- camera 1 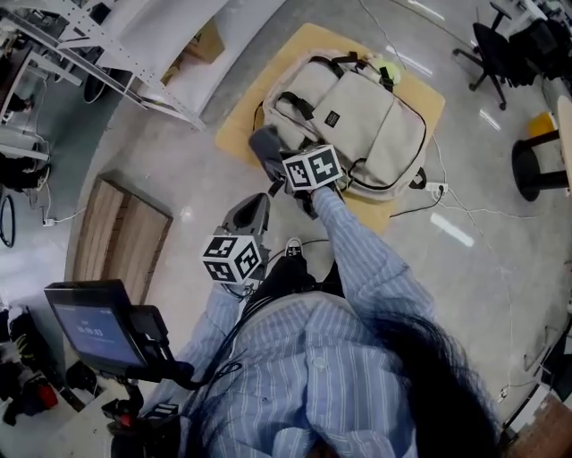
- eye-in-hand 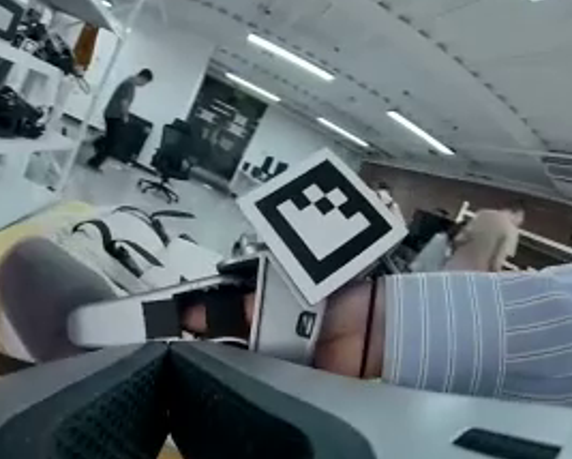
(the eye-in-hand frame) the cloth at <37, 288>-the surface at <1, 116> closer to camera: the cloth at <37, 288>
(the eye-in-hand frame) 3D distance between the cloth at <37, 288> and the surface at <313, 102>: 604.6 centimetres
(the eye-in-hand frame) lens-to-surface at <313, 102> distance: 572.1 centimetres
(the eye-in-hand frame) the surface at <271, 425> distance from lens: 7.0 centimetres
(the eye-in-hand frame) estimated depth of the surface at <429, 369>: 15.5 centimetres
